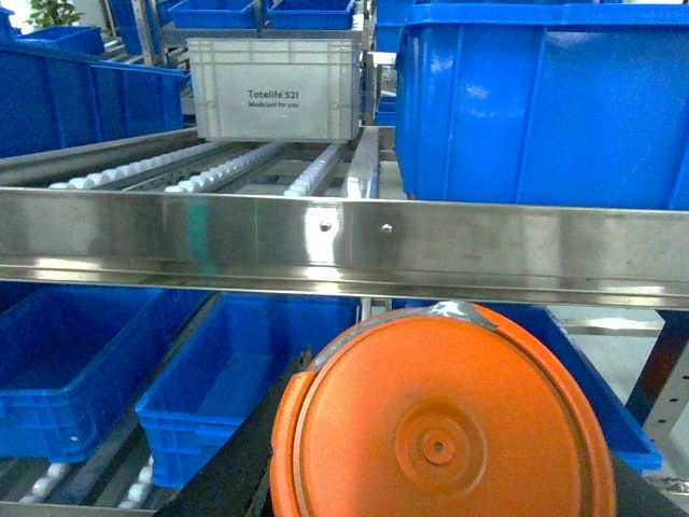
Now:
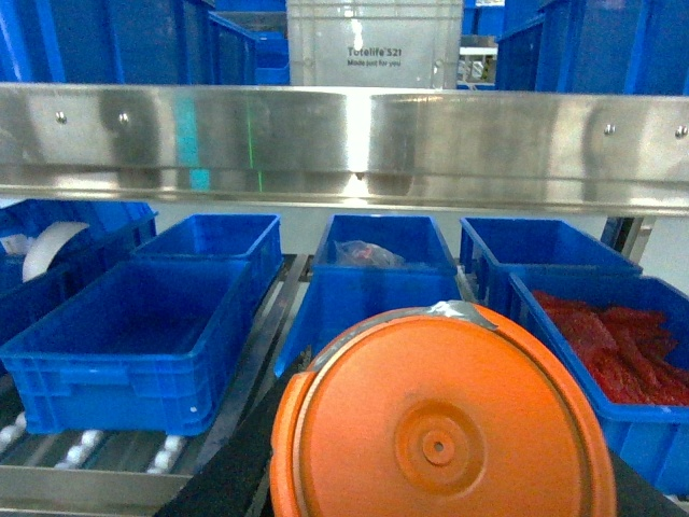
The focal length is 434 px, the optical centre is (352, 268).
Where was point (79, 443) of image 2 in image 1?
out of view
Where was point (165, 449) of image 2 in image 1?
[47, 476]
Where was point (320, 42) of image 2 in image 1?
[221, 85]
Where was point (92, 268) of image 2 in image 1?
[20, 293]
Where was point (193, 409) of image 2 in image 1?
[74, 438]
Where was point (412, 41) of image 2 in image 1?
[308, 85]
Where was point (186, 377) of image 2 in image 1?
[65, 409]
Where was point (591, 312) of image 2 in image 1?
hidden
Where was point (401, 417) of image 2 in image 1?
moved
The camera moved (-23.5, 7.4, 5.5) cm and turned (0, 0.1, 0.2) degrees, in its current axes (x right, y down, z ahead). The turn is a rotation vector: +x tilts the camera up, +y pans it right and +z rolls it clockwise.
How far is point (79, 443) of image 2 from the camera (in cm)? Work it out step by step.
Same point in image 1: out of view, so can't triangulate
Depth ≈ 72.9 cm
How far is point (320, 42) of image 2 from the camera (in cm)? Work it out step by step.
Same point in image 1: (221, 85)
Lens distortion: small
Without the rotation = (221, 85) rotated by (0, -0.1, -0.2) degrees = (220, 85)
Parallax in x = 220 - 320 = -100 px
Pixels from centre = 220 - 352 = -132 px
Depth = (focal length * move right - pixels from centre * move ahead) / parallax = (434 * (-23.5) - (-132) * 5.5) / (-100) = (-10199 - (-726)) / (-100) = -9473 / (-100) = 94.7 cm
